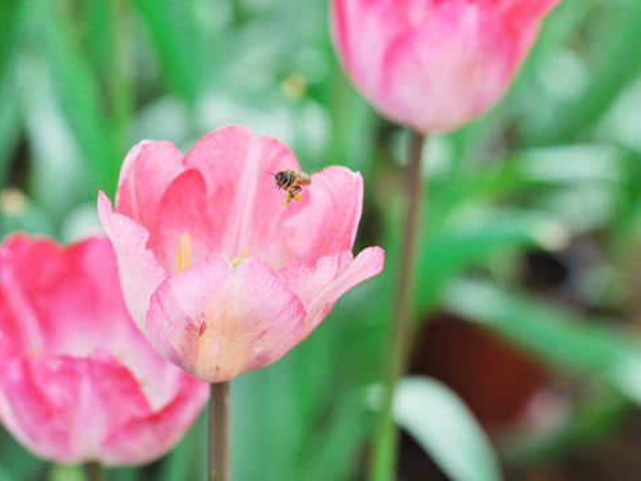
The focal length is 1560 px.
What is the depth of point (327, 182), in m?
0.440
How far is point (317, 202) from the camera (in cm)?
44.3
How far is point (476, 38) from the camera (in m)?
0.535
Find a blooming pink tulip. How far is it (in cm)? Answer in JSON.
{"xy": [233, 250], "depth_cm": 45.7}
